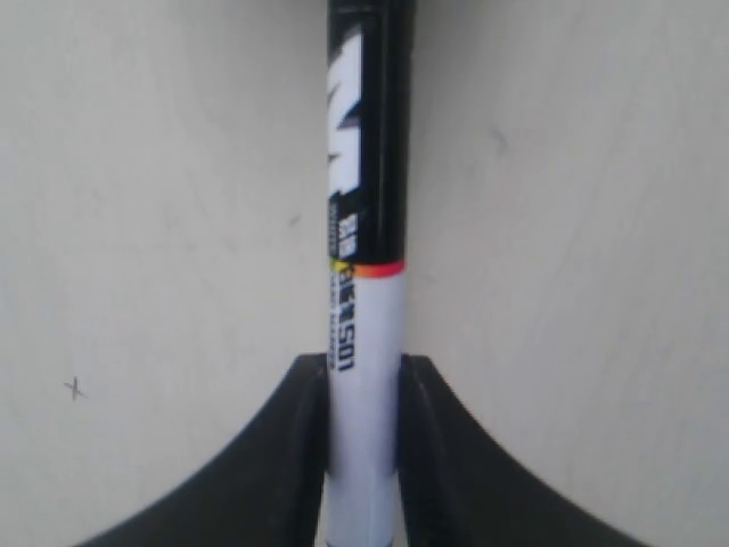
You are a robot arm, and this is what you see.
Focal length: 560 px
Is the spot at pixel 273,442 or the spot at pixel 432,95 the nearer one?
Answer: the spot at pixel 273,442
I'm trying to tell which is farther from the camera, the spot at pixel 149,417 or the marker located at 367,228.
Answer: the spot at pixel 149,417
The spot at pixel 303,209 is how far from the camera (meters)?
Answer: approximately 0.134 m
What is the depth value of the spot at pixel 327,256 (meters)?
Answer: approximately 0.138 m
